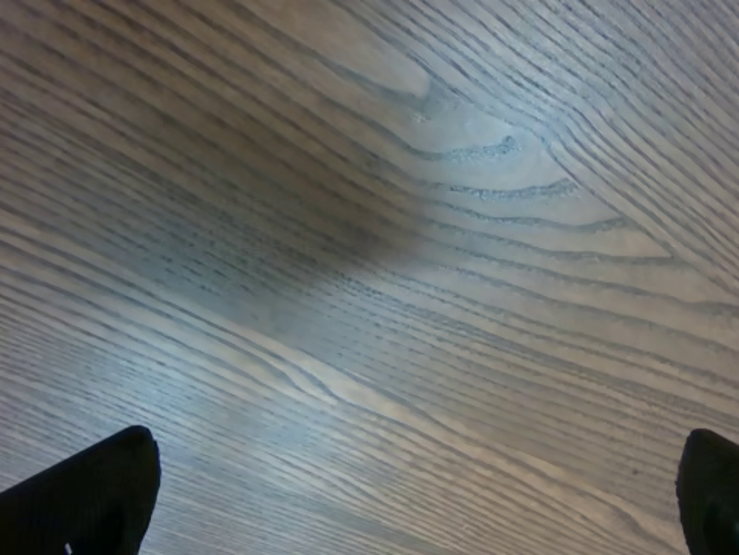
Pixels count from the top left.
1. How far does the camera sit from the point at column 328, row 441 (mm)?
240 mm
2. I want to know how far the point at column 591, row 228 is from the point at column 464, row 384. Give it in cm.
9.1 cm
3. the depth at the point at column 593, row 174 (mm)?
199 mm
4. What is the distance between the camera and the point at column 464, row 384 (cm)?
23.3 cm
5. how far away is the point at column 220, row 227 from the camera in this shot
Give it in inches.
7.8 in
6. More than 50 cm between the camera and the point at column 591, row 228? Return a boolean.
False
